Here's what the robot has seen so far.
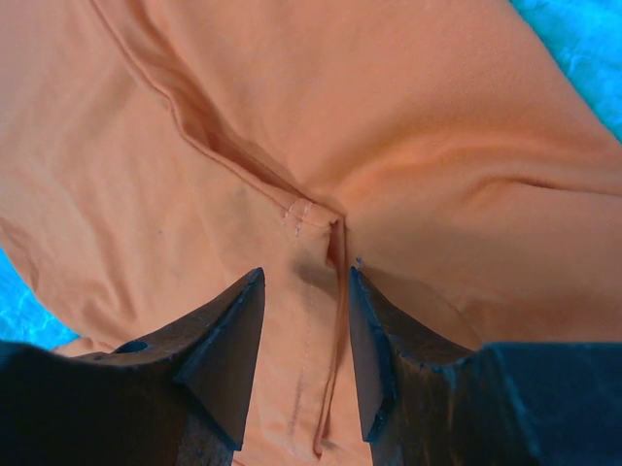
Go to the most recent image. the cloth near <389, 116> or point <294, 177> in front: the cloth near <389, 116>
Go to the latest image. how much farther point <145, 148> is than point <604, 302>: 78 millimeters
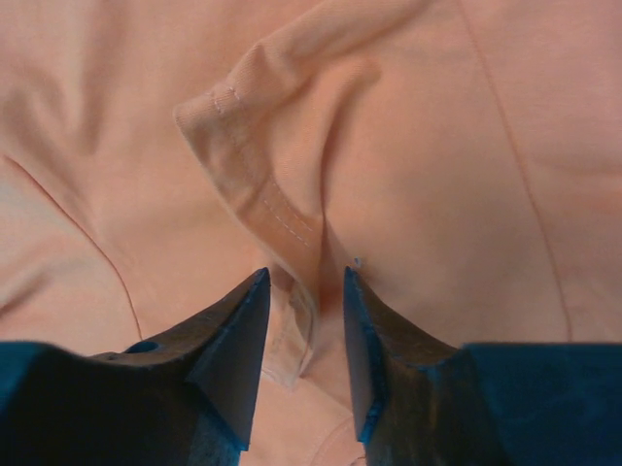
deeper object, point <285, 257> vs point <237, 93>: point <285, 257>
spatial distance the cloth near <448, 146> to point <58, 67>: 150 millimeters
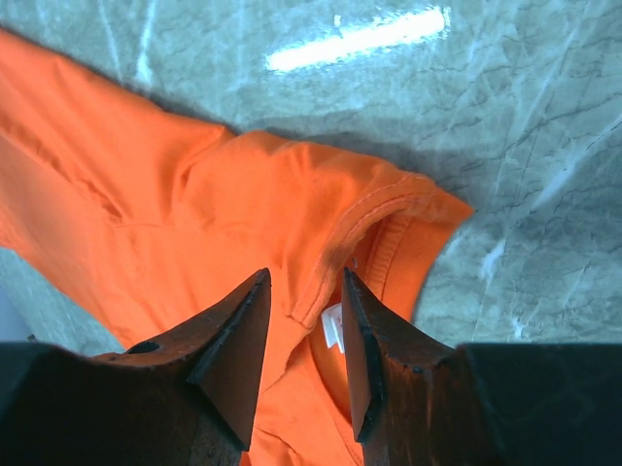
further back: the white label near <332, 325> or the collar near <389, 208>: the white label
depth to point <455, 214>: 144 millimeters
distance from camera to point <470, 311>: 173 millimeters
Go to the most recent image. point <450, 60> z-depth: 133 millimeters
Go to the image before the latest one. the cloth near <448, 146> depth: 124 millimeters
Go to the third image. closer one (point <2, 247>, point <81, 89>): point <81, 89>
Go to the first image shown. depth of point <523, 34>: 96 millimeters
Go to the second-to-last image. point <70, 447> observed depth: 37 millimeters
